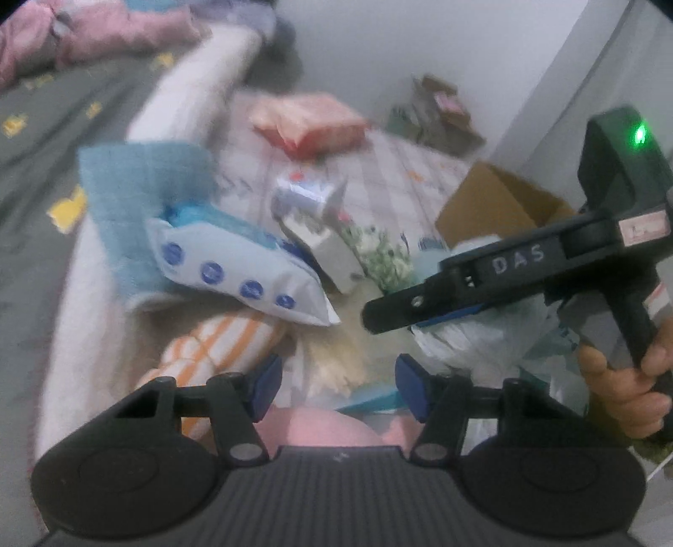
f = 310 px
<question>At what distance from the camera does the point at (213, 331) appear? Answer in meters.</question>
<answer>Approximately 0.175 m.</answer>
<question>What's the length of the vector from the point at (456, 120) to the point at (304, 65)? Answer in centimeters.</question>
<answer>It comes to 90.4 cm.</answer>
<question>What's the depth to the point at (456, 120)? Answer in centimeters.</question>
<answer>Approximately 143.7 cm.</answer>
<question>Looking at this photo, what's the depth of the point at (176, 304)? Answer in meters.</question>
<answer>It's about 0.183 m away.</answer>
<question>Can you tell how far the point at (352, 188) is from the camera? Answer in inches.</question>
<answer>That's 15.7 in.</answer>
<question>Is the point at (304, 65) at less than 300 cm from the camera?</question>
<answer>Yes.</answer>
